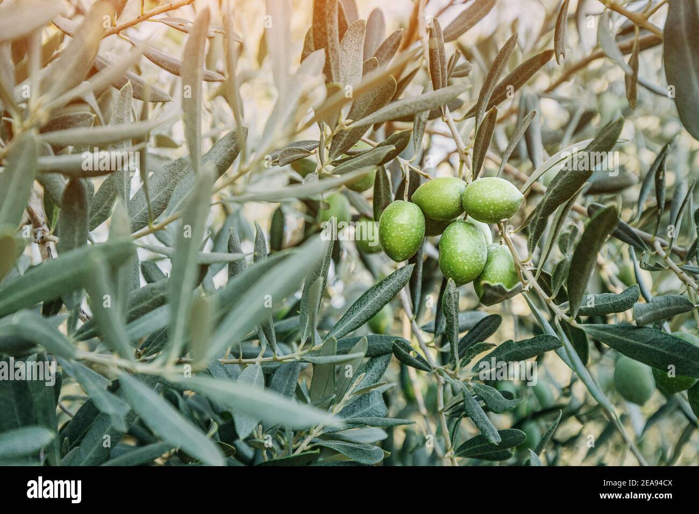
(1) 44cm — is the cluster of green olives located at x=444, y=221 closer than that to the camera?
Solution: Yes.
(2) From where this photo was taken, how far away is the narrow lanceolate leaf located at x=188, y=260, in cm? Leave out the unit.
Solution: 17.0
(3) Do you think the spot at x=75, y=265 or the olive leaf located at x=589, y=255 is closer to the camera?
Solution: spot at x=75, y=265
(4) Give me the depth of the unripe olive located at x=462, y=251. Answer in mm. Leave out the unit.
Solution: 252
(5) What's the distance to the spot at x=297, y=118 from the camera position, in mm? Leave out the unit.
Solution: 199
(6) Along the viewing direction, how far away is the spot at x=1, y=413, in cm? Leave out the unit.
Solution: 20.6
